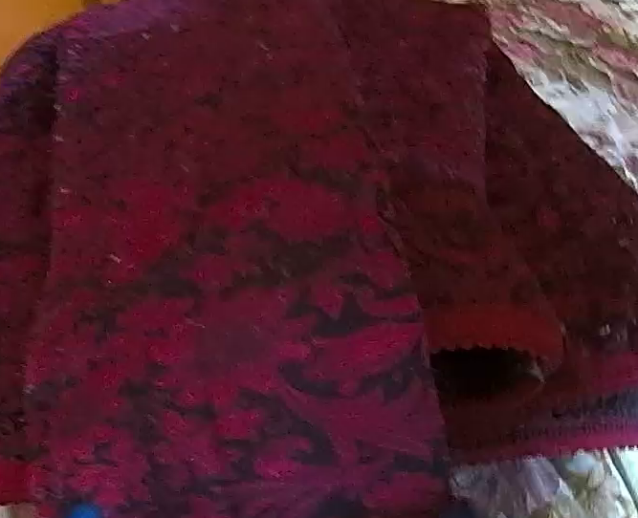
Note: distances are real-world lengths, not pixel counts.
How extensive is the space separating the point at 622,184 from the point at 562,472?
15.3 cm

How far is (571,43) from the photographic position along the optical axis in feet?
1.666

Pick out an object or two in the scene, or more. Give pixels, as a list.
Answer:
- dark red patterned garment (253, 334)

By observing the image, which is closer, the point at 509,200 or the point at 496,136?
the point at 509,200

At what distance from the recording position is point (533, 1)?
583 mm

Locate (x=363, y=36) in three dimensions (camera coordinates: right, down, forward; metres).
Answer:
(0.031, -0.152, 0.384)

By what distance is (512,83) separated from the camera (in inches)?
14.57

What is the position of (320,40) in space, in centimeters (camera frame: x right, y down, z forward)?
(0.2, -10.3, 26.7)

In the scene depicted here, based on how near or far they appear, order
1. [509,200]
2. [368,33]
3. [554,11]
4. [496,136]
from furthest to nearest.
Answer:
[554,11], [368,33], [496,136], [509,200]

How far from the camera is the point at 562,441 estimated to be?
194 millimetres

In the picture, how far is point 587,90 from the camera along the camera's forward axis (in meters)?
0.430

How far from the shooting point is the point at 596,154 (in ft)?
0.976

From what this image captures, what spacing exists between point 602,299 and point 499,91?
0.200 meters

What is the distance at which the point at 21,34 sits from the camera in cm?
52.7

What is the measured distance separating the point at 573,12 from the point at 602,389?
20.94 inches

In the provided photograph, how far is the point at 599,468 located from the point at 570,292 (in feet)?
0.220

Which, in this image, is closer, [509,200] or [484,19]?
[509,200]

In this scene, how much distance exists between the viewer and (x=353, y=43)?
0.375 m
